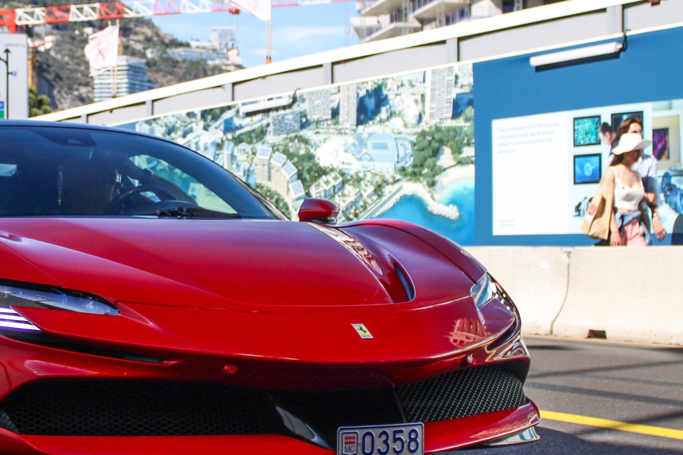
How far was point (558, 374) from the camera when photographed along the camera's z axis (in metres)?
7.50

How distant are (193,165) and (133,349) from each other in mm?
1805

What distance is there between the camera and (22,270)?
322cm

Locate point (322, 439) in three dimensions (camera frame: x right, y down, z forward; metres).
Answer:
(-0.05, 0.56, 3.20)

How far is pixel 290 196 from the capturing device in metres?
20.6

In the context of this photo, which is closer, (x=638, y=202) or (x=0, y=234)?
(x=0, y=234)

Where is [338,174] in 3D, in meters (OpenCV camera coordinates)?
(-0.05, -0.86, 19.65)

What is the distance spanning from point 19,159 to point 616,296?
7.53m

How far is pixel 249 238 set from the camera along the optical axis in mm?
3826

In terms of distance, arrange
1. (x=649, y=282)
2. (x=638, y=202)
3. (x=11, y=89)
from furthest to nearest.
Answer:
1. (x=11, y=89)
2. (x=638, y=202)
3. (x=649, y=282)

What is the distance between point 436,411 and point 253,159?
720 inches

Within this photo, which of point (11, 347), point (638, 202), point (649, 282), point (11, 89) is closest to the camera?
point (11, 347)

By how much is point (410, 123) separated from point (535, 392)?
39.7ft

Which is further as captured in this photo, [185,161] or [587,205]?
[587,205]

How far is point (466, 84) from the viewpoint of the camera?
1739 centimetres

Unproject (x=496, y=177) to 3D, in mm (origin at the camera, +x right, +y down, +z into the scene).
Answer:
(2099, -689, 16833)

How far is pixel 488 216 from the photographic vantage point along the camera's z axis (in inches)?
667

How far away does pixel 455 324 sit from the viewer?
356cm

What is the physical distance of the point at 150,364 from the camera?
3057 millimetres

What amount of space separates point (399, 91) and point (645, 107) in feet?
14.9

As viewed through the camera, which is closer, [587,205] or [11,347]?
[11,347]

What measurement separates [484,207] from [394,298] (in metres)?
13.5

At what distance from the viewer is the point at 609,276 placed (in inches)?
435
